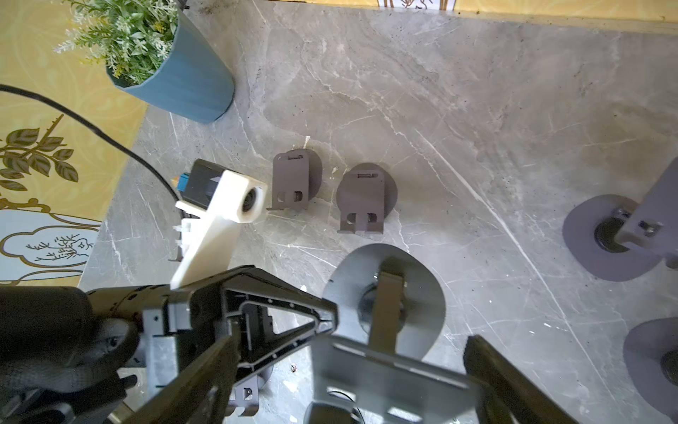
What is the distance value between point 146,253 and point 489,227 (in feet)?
1.817

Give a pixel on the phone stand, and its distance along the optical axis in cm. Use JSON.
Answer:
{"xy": [385, 287], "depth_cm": 14.9}

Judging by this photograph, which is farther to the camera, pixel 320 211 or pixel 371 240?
pixel 320 211

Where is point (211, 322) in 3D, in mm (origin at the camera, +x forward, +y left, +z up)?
(156, 89, -67)

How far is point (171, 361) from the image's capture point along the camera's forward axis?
0.455ft

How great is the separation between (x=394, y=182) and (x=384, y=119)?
0.091m

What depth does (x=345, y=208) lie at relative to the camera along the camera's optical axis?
1.066 ft

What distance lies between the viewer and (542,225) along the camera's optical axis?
27.8cm

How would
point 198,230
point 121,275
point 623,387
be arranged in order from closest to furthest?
point 198,230, point 623,387, point 121,275

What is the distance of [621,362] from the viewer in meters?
0.241

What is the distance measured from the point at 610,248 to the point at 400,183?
23.2 centimetres

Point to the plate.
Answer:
(385,375)

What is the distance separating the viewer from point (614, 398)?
0.238 meters

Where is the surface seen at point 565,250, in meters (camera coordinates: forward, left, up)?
(0.269, -0.246, -0.039)

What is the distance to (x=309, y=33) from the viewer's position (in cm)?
40.8

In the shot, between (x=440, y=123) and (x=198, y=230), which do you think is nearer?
(x=198, y=230)

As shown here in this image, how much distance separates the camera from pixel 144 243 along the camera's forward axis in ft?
1.423

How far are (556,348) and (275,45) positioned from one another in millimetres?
569

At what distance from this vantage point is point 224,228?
0.172 meters
